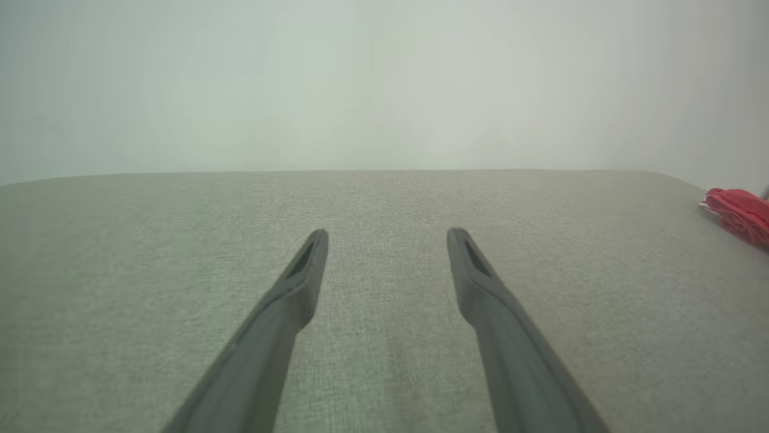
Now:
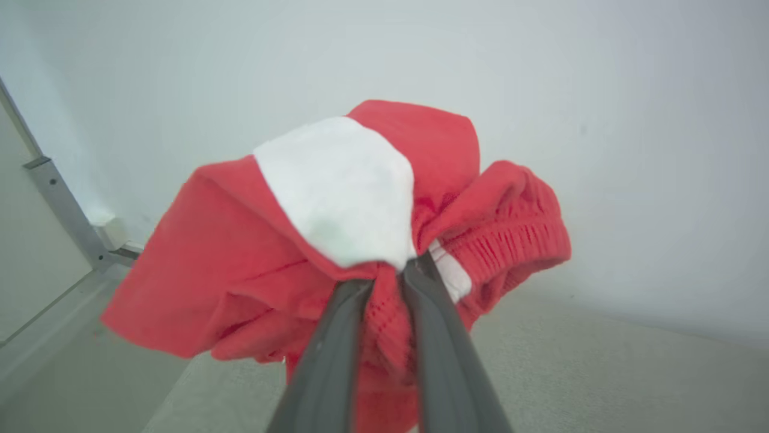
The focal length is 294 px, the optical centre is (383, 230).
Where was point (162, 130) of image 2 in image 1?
out of view
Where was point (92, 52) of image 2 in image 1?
out of view
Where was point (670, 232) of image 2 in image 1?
[458, 58]
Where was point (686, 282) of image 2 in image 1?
[497, 119]
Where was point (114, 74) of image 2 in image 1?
out of view
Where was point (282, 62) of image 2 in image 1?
out of view
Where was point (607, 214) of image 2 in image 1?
[389, 47]
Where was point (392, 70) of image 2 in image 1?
out of view
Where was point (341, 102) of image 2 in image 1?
out of view
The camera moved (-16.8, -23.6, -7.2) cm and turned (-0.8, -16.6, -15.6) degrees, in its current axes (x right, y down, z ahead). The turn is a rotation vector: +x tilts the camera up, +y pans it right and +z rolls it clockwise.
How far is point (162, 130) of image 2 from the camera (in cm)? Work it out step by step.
Same point in image 1: out of view, so can't triangulate
Depth by eye ~ 52.0 cm
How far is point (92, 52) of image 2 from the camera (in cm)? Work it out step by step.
Same point in image 1: out of view, so can't triangulate
Depth by eye ~ 45.3 cm
